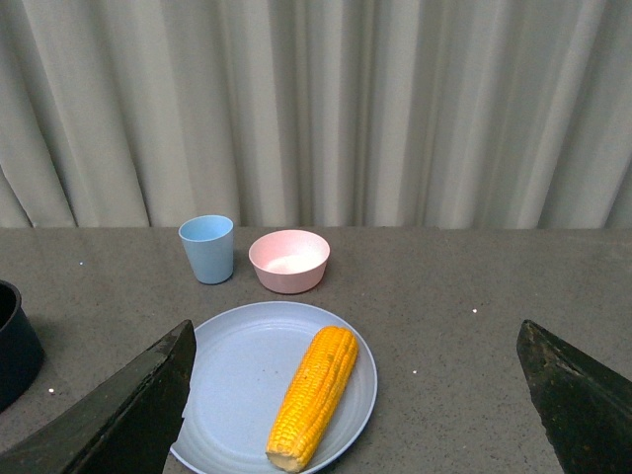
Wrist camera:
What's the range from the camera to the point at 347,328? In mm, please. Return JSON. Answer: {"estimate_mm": 457}
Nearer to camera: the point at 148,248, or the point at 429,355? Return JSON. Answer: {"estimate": "point at 429,355"}
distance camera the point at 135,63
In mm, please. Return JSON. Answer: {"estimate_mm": 602}
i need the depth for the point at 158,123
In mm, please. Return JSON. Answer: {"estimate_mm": 639}
